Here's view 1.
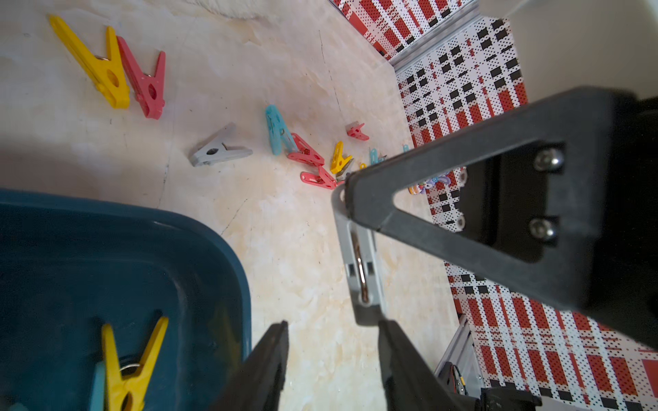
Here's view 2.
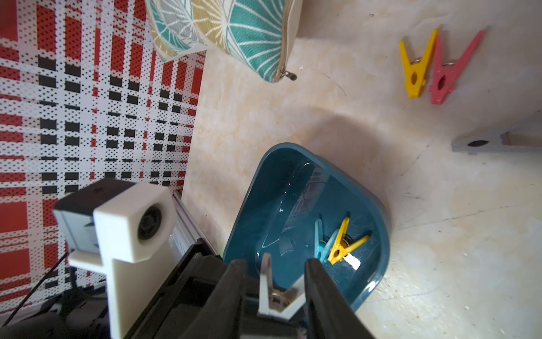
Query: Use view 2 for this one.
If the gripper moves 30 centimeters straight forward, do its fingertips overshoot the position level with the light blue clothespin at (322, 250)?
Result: yes
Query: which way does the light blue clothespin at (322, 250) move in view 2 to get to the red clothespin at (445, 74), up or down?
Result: up
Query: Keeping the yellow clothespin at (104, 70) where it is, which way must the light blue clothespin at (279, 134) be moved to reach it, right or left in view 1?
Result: left
